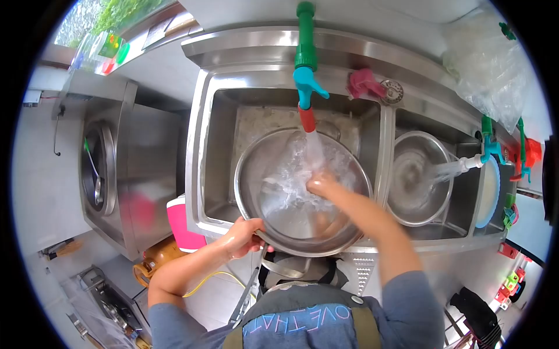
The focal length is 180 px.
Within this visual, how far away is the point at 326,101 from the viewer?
0.594 m

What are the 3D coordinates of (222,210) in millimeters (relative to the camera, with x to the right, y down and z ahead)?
(-199, 97, 541)

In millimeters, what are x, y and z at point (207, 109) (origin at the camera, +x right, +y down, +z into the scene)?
(-238, -220, 486)

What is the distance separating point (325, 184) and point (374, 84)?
31.2 cm

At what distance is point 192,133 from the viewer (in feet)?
1.625

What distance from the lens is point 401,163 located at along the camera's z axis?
0.612m

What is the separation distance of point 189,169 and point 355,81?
0.555 metres

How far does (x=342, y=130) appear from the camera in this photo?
622mm

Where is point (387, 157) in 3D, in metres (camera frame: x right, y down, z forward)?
(0.291, -0.064, 0.444)

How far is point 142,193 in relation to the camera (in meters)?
0.612

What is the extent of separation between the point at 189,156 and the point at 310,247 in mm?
443

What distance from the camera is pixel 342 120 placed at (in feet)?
2.031

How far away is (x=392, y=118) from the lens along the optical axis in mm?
424

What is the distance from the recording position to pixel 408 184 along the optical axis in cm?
60.7

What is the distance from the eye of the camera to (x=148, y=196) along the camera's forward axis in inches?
24.09
